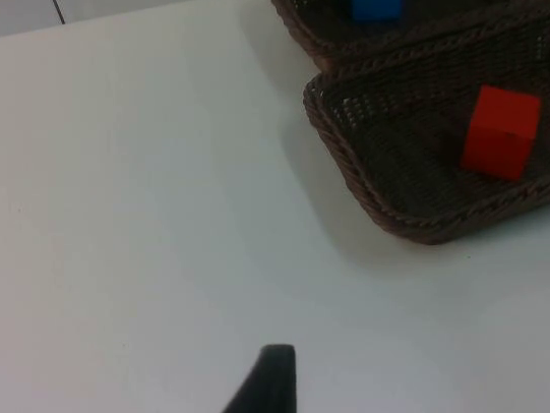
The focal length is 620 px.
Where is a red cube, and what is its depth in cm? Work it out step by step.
Position in the image: (501, 136)
Edges: (491, 175), (512, 91)
Size in the image = sqrt((512 - 491)^2 + (175 - 91)^2) = 87 px
Real size ≈ 6.9 cm
Depth = focal length * real size / size in the image = 620 * 6.9 / 87 = 49.2 cm
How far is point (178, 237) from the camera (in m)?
0.508
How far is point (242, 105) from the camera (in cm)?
61.2
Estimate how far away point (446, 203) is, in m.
0.498
